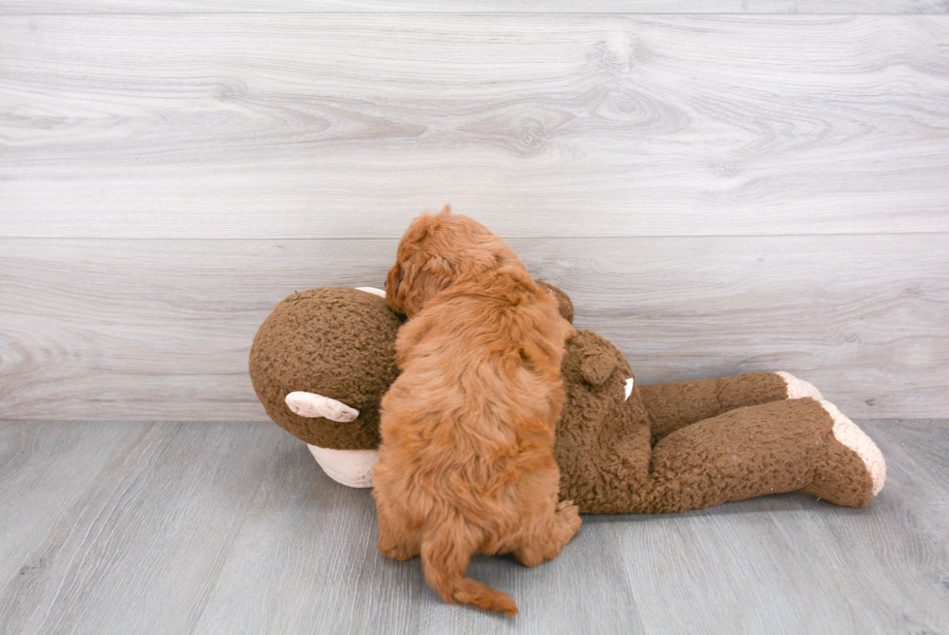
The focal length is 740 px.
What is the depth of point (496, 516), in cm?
61.6
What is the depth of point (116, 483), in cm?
80.6
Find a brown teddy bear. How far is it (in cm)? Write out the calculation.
Pixel: (594, 426)
Edge pixels: (250, 363), (884, 469)
Size in pixels = sqrt((884 - 250)**2 + (469 - 363)**2) = 643 px
Physical size ~ 63.4 cm
Depth = focal length * physical size / size in pixels = 740 * 63.4 / 643 = 73.0 cm
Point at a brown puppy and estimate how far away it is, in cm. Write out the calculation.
Pixel: (472, 412)
Edge pixels: (466, 217), (474, 604)
Size in pixels = sqrt((474 - 466)**2 + (604 - 217)**2) = 387 px
Physical size ~ 33.1 cm
Depth = focal length * physical size / size in pixels = 740 * 33.1 / 387 = 63.3 cm
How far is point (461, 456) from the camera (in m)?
0.611
